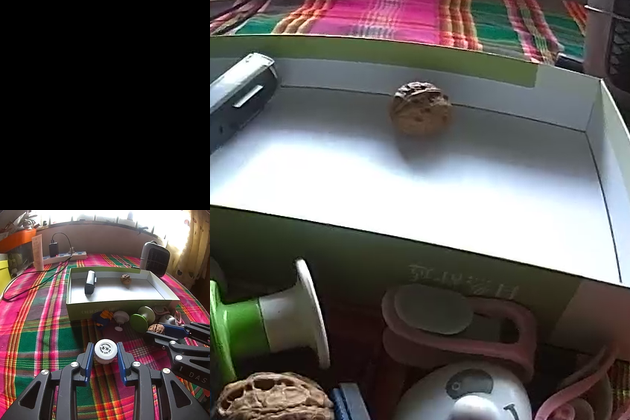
Compute the norm of the vector from the black lighter-like block at (228,114) to the green-and-white spool at (266,319). -> 0.129 metres
Depth ordering question: the green-and-white spool at (266,319) in front of the black lighter-like block at (228,114) relative to the camera? Return a boolean. -> true
What's the z-distance of the spot at pixel (530,377) from the camera? -> 0.127 metres
Estimate the camera's range to the spot at pixel (504,264). -> 0.127 metres
Estimate the distance from the camera to the spot at pixel (247,352). -> 0.113 metres
I want to know how far the spot at pixel (599,233) is from the camera. -> 0.193 metres
Is the distance from the camera to the spot at pixel (287,250) smaller than the distance from the camera to the spot at pixel (479,146)? Return a boolean. -> true
